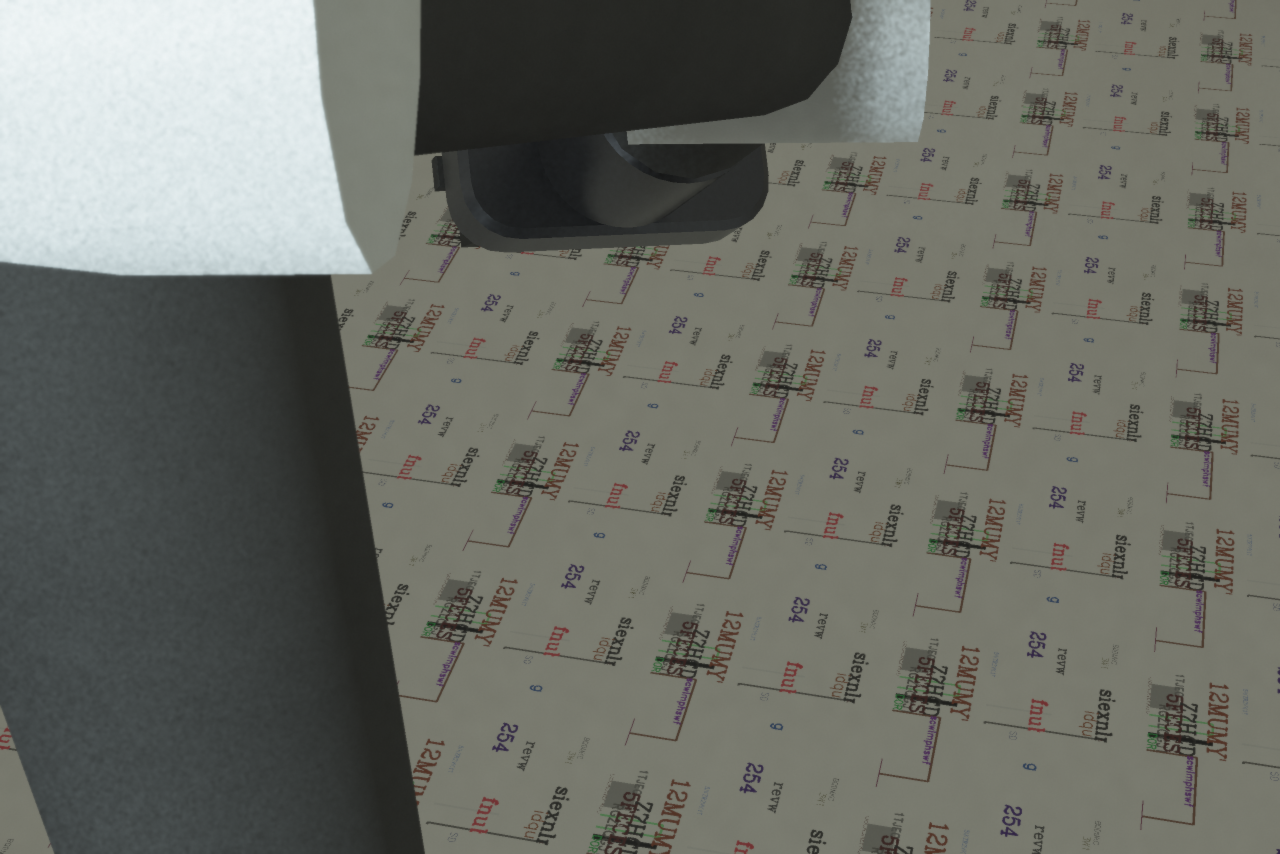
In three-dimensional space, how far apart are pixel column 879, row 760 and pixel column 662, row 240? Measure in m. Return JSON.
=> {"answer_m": 1.33}
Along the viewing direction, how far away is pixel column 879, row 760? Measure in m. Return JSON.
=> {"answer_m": 1.93}
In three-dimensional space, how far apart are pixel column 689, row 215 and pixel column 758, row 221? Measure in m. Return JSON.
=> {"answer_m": 2.06}
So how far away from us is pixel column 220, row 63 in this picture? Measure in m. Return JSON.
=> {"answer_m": 0.18}
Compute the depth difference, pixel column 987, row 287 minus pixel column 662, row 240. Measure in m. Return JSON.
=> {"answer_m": 1.89}
